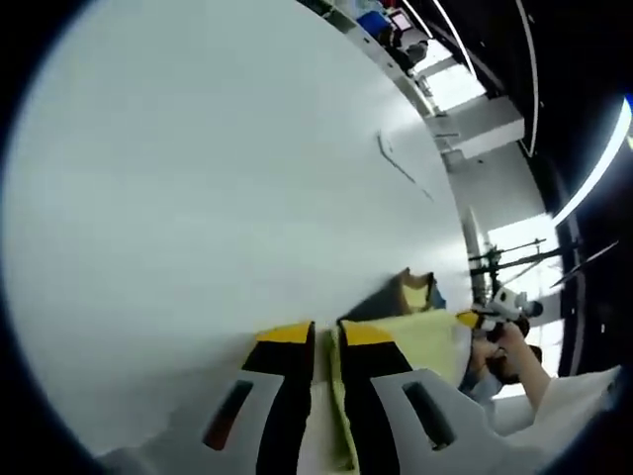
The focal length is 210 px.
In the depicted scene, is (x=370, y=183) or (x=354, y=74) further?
(x=354, y=74)

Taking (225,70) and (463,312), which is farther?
(463,312)

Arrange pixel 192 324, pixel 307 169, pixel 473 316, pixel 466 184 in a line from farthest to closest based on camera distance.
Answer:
1. pixel 466 184
2. pixel 473 316
3. pixel 307 169
4. pixel 192 324

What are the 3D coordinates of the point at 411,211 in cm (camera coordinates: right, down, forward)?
(14.9, -3.7, 33.9)

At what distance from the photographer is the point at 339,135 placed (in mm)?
235

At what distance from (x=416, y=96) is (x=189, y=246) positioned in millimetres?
3179

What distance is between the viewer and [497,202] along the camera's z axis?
11.605 feet

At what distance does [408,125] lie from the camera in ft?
1.85

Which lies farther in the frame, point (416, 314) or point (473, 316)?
point (473, 316)

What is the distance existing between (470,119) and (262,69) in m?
4.70

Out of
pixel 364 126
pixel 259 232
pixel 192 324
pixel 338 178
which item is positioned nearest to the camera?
pixel 192 324

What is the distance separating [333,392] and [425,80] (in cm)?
545.9

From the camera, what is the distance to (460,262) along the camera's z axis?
0.60m

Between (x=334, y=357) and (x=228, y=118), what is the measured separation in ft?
0.66

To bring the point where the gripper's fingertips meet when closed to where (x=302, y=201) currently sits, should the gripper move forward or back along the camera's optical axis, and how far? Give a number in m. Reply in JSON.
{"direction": "forward", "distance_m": 0.041}

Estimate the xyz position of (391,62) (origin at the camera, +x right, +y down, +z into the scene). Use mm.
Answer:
(696, -1789, 1586)

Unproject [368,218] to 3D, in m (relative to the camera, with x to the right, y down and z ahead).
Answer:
(0.048, -0.016, 0.229)

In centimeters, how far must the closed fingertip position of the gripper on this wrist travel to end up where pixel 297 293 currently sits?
2.4

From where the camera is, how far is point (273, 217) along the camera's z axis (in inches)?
5.60

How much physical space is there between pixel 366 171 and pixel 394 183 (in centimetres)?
7.9

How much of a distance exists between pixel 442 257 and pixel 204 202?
18.55 inches

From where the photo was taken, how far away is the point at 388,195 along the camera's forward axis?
28.3cm

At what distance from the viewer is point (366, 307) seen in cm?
18.6

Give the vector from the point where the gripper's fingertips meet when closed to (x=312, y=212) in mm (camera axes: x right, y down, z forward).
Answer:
(-8, -67, 46)

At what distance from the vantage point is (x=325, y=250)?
0.17 m

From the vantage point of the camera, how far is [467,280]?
0.66 meters

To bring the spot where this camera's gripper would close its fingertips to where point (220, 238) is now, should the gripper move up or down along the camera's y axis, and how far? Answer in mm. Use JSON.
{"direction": "up", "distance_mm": 47}
